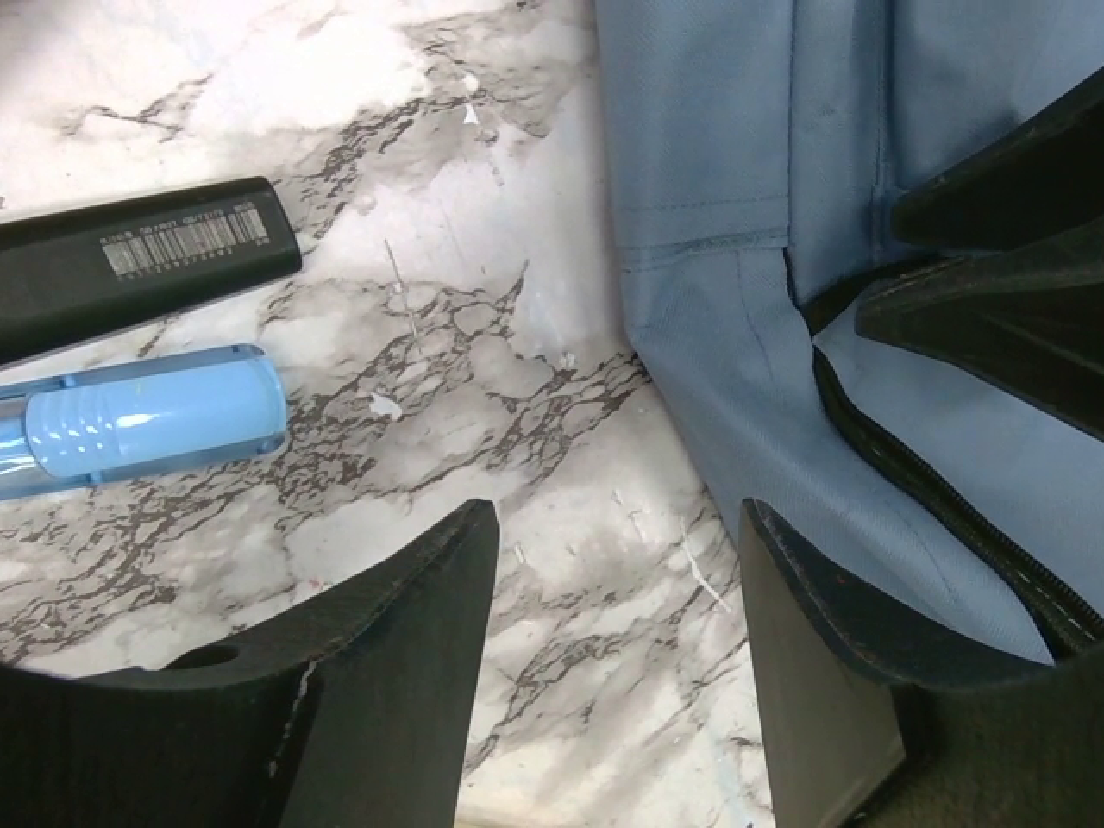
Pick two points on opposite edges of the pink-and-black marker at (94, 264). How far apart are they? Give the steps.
Real span ≈ 2.7 cm
Opposite edges: (82, 209), (110, 334)
Span in the image = √((110 - 82)² + (334 - 209)²) = 128 px
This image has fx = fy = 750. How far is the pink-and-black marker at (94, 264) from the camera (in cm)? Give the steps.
Distance = focal length · real span / span in the image = 750 · 2.7 / 128 = 15.8 cm
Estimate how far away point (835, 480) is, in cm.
21.0
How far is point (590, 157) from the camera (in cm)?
23.1
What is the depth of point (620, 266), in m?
0.214
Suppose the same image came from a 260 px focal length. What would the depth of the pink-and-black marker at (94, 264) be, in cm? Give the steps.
Distance = focal length · real span / span in the image = 260 · 2.7 / 128 = 5.5 cm
